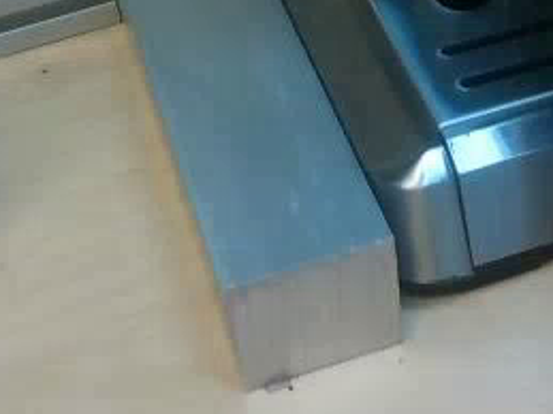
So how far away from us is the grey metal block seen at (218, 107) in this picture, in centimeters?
~40.3 cm

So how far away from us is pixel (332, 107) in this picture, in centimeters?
~39.7 cm

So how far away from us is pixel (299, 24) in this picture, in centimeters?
~42.3 cm

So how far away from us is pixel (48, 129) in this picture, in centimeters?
~47.6 cm

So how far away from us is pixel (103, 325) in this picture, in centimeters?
~41.2 cm

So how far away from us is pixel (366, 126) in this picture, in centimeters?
~38.6 cm

